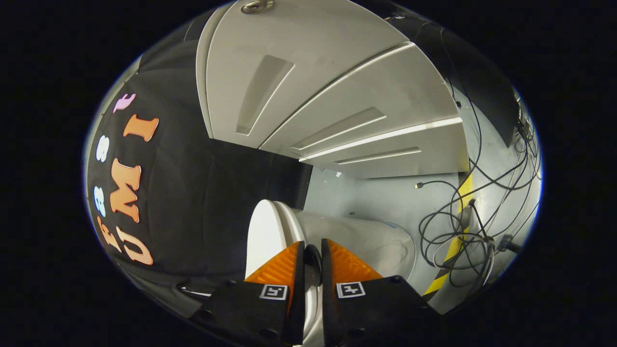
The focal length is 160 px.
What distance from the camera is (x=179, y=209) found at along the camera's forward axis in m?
0.58

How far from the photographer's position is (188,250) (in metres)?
0.63

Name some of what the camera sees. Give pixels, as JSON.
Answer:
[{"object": "white toilet lid", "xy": [262, 236]}, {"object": "yellow-and-black tape strip", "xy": [455, 241]}, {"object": "black cloth wall", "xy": [202, 202]}]

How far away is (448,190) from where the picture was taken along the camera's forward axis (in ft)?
0.86
